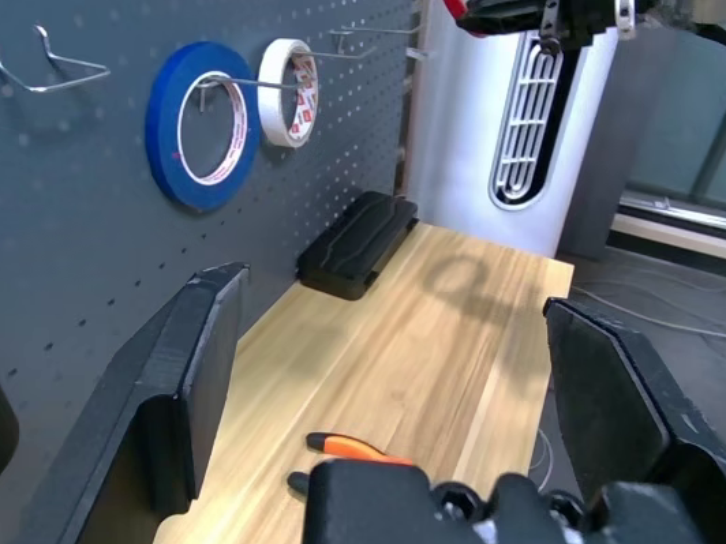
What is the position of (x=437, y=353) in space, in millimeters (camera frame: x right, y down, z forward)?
(75, 83, 546)

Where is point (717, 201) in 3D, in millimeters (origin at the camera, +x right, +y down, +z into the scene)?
(1281, -257, 1931)

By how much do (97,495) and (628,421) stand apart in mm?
81

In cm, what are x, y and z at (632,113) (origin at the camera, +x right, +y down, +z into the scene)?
(79.7, -46.9, 158.5)

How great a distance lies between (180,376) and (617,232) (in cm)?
209.3

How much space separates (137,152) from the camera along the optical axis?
0.34 meters

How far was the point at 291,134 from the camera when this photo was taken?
1.548 ft

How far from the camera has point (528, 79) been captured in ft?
2.90

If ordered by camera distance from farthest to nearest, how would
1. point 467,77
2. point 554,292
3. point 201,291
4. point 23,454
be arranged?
point 467,77
point 554,292
point 23,454
point 201,291

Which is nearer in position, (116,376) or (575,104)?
(116,376)

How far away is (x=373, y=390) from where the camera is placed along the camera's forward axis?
0.50 metres

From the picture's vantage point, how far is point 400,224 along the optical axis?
2.189 feet

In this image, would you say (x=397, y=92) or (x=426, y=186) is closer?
(x=397, y=92)

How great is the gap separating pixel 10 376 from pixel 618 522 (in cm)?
32.7

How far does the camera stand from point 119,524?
0.07m

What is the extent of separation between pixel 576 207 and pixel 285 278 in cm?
148.5

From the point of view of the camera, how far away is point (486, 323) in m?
0.59

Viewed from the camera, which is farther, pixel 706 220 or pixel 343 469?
pixel 706 220

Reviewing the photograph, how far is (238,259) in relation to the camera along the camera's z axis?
1.560ft

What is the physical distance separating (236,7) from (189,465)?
38.2 cm

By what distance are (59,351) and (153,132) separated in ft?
0.47

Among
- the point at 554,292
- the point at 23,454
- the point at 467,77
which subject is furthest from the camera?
the point at 467,77

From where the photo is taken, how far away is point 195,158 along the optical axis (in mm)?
379
